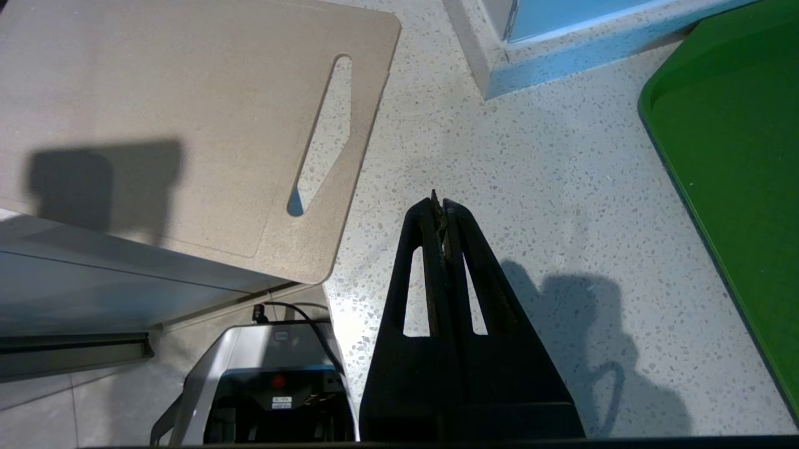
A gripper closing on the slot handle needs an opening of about 1.2 in.
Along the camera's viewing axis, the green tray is 11.6 in out.
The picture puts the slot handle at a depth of 12.5 in.
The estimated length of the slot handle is 4.9 in.
